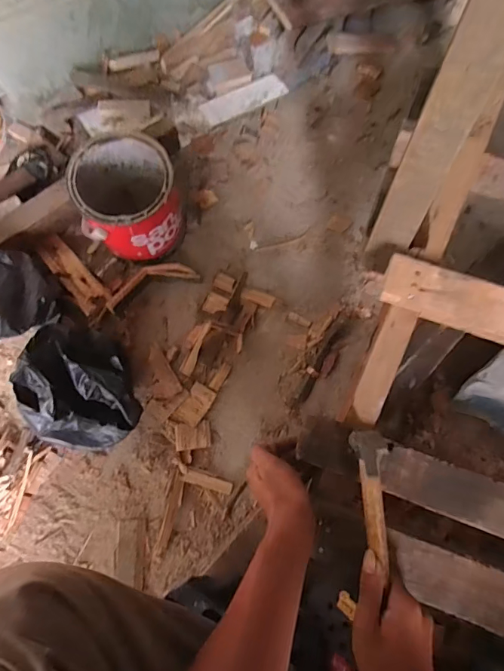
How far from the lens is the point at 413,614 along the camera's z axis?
40.4 centimetres

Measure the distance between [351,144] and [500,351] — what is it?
474 millimetres

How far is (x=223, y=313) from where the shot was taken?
710 mm

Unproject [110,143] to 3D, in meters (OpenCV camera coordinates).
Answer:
(-0.214, -0.291, 0.647)

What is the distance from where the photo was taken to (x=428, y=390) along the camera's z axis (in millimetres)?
641

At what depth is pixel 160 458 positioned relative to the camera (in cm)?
64.2

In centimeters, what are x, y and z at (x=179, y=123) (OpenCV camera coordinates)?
(-14.0, -41.3, 83.2)

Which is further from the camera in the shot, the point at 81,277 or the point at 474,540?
the point at 81,277

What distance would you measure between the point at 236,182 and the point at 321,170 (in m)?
0.162

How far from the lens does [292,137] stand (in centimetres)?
83.7

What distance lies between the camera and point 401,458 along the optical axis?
1.608 feet

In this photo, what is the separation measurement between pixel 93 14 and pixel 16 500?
2.902ft

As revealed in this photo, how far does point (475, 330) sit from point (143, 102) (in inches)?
29.66

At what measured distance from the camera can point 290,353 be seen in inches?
27.31

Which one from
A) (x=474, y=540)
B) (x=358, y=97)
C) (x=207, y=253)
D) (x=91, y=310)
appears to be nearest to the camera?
(x=474, y=540)

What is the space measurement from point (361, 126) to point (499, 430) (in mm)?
612

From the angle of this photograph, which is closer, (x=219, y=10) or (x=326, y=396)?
(x=326, y=396)

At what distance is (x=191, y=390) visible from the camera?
26.33 inches

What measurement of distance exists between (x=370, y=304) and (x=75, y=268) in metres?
0.495

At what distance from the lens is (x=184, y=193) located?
784 mm

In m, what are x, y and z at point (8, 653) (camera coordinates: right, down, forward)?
(-0.137, 0.179, 0.240)

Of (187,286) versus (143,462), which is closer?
(143,462)

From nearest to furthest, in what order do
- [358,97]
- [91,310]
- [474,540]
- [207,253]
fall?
[474,540]
[91,310]
[207,253]
[358,97]
